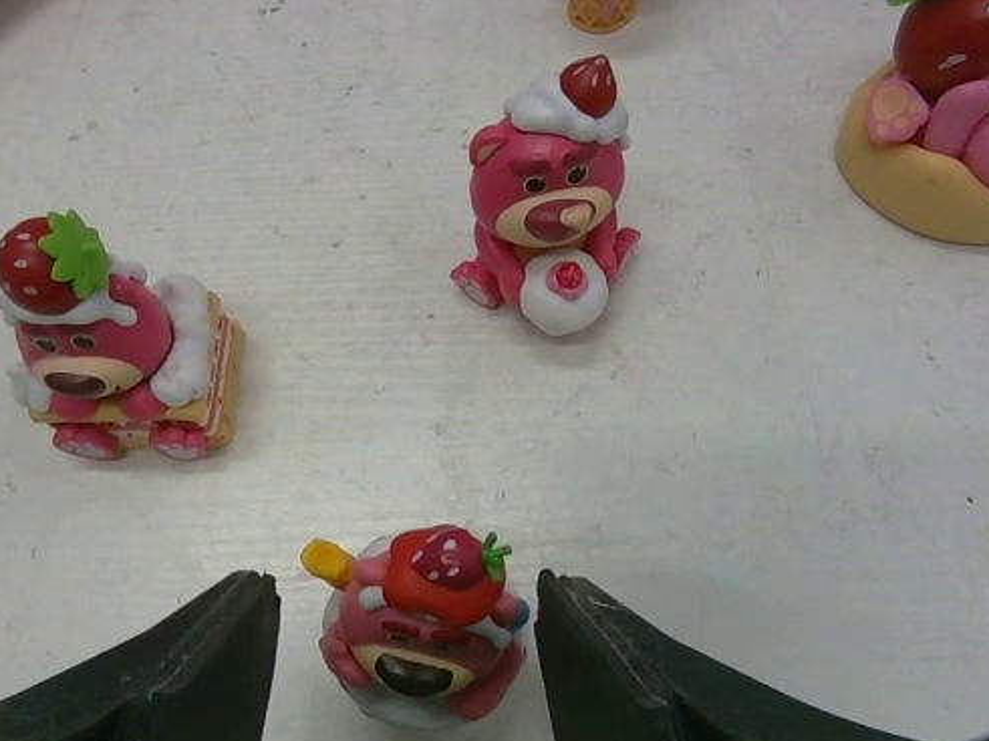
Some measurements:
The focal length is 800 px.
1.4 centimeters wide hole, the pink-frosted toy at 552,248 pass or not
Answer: nope
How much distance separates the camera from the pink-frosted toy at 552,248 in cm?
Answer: 19.8
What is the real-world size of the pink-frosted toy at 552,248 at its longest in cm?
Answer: 6.0
